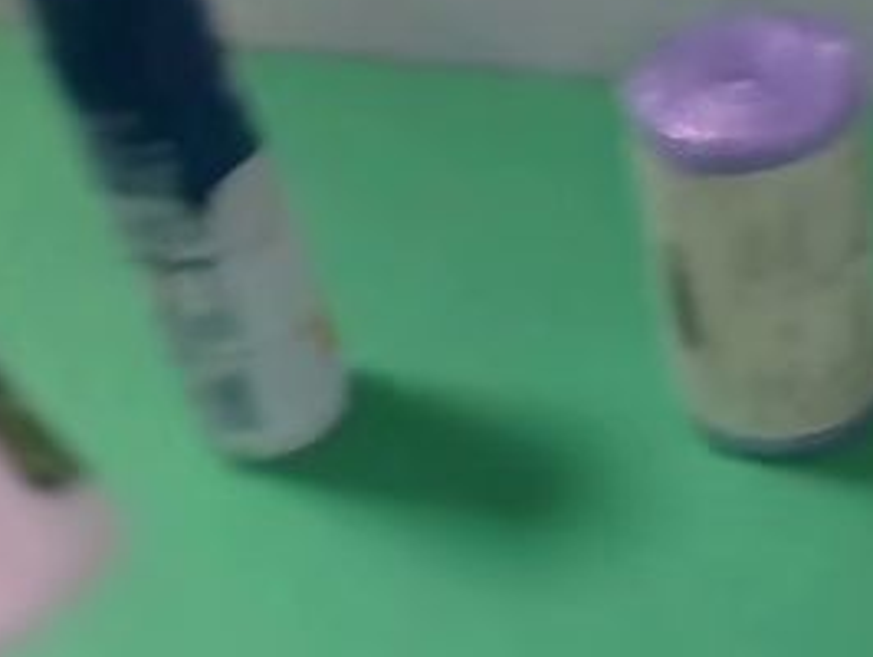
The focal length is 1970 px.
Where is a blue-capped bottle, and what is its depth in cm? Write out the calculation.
Location: (162, 162)
Endpoints: (106, 197), (261, 135)
Size in pixels = sqrt((261 - 106)**2 + (197 - 135)**2) = 167 px
Real size ~ 4.2 cm
Depth = focal length * real size / size in pixels = 1970 * 4.2 / 167 = 49.5 cm
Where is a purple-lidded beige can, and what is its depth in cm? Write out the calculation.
Location: (759, 225)
Endpoints: (729, 17), (805, 447)
Size in pixels = sqrt((805 - 729)**2 + (447 - 17)**2) = 437 px
Real size ~ 11.7 cm
Depth = focal length * real size / size in pixels = 1970 * 11.7 / 437 = 52.7 cm
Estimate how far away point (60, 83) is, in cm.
48.0
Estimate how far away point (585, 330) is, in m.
0.598
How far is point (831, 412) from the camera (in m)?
0.539
